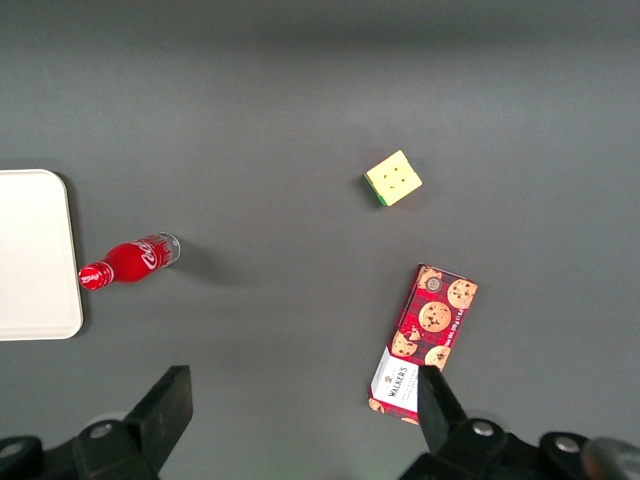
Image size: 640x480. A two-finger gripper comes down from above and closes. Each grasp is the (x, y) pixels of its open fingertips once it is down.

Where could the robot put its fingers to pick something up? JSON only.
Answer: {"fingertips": [[103, 249], [121, 288]]}

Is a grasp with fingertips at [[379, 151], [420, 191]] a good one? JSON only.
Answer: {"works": true}

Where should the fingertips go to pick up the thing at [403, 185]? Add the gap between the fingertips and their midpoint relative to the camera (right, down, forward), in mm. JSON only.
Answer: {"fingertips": [[367, 195], [412, 163]], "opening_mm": 78, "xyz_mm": [94, -88, 557]}

